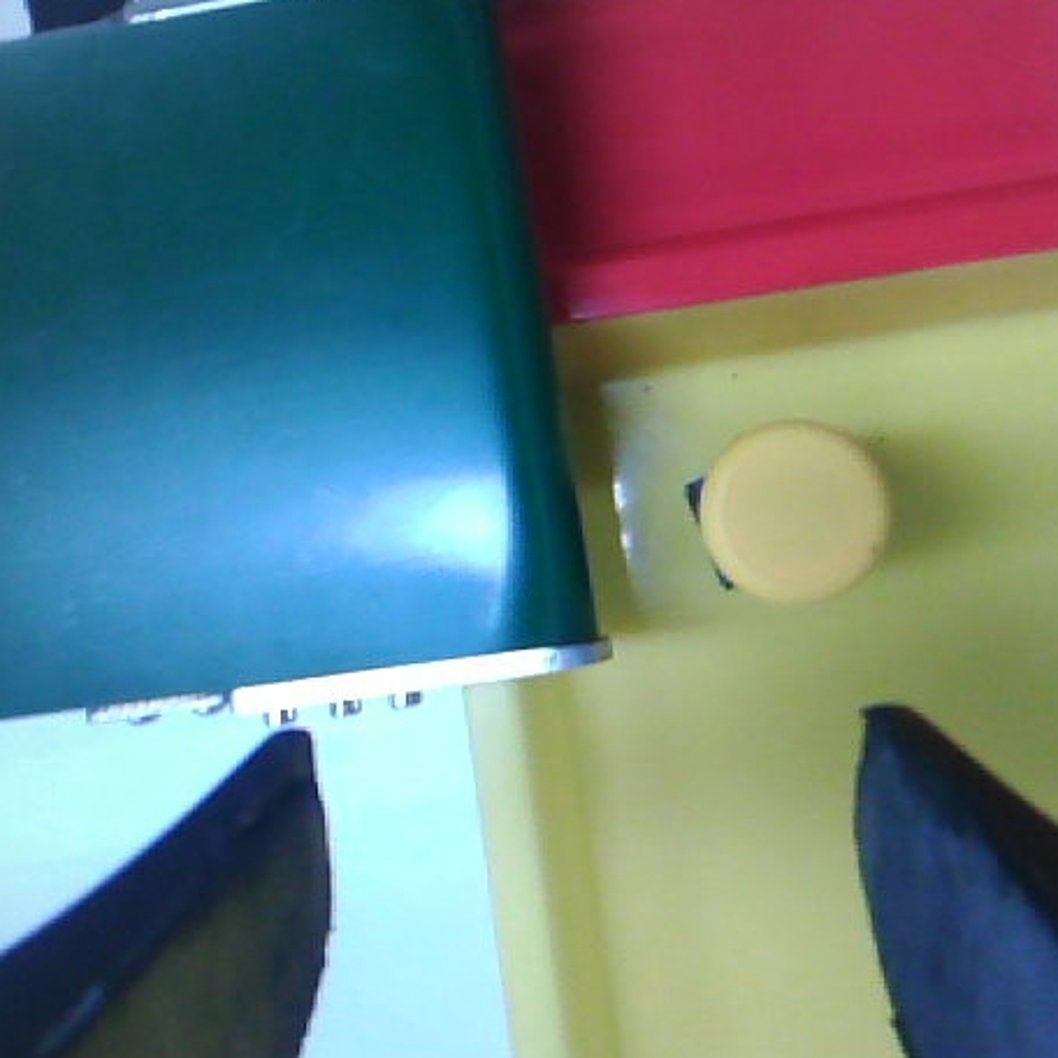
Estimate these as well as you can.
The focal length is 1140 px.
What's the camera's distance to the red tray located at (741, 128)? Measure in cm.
The red tray located at (741, 128) sits about 31 centimeters away.

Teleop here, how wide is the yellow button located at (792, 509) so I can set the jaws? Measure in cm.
Around 4 centimeters, I'd say.

